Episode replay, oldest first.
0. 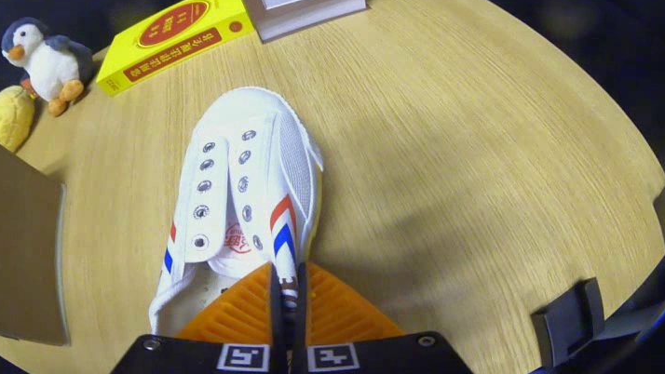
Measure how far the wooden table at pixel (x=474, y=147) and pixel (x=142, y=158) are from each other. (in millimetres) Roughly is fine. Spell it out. three hundred forty-seven millimetres
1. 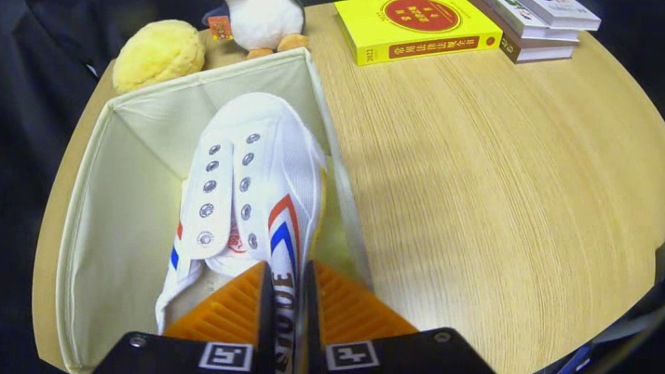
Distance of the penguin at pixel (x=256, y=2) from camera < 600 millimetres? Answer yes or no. yes
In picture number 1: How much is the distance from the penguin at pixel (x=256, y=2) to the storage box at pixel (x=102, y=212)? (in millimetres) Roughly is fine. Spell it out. four hundred two millimetres
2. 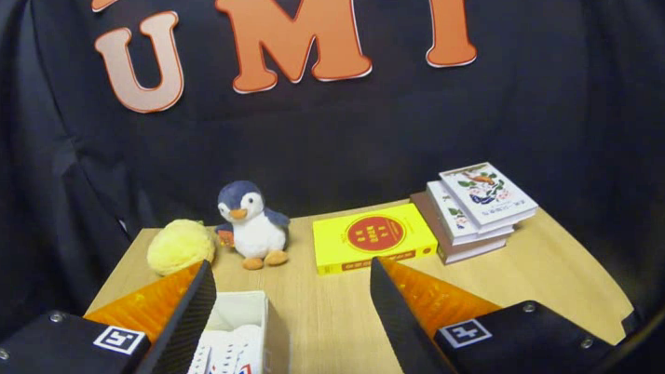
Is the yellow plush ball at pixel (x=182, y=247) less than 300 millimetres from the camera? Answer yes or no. no
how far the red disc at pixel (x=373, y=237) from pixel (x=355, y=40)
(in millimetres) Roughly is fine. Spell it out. five hundred sixty millimetres
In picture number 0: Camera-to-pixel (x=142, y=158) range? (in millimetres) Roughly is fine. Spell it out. three hundred six millimetres
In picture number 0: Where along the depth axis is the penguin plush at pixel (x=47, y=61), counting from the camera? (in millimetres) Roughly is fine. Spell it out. three hundred twenty-one millimetres
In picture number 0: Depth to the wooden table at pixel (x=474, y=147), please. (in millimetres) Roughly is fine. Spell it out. two hundred thirty-eight millimetres
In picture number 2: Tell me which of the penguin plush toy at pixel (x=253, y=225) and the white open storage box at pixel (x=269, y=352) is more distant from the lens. the penguin plush toy
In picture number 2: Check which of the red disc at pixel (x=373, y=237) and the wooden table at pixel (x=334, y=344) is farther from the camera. the red disc
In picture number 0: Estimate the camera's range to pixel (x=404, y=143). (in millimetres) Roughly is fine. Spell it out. two hundred fifty-four millimetres
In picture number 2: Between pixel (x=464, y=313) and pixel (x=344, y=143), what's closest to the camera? pixel (x=464, y=313)
